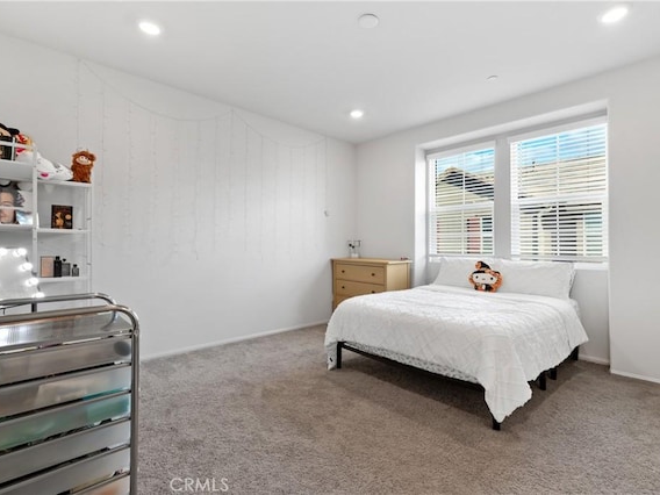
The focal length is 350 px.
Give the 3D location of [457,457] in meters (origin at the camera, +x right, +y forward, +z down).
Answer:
(0.64, 1.74, 1.05)

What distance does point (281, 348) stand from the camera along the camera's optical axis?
11.8 feet

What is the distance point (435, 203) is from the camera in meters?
4.61

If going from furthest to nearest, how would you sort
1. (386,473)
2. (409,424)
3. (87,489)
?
(409,424)
(386,473)
(87,489)

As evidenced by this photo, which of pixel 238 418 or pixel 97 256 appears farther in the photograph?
pixel 97 256

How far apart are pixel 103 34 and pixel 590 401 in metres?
4.28

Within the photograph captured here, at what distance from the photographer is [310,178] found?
15.2 ft

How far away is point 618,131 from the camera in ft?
9.48

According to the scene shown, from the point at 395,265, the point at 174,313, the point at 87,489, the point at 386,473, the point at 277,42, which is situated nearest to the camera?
the point at 87,489

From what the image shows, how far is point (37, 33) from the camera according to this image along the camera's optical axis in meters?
2.55

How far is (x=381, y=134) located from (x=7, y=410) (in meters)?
4.58

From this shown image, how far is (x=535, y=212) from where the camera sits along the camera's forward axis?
3.65 metres

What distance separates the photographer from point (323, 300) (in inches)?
189

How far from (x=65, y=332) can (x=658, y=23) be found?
12.2ft

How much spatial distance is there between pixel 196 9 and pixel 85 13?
2.49 feet

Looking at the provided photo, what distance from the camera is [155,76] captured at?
316 cm

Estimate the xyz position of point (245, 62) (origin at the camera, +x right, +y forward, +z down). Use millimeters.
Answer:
(-693, 2893, -1530)

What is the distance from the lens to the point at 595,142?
3262 millimetres

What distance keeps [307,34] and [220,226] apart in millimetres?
2046

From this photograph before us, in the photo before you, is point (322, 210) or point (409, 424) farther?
point (322, 210)

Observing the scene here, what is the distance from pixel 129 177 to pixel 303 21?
2.00m

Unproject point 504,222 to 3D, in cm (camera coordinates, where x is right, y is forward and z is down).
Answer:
(194, 383, -28)

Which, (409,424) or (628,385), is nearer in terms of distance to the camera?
(409,424)
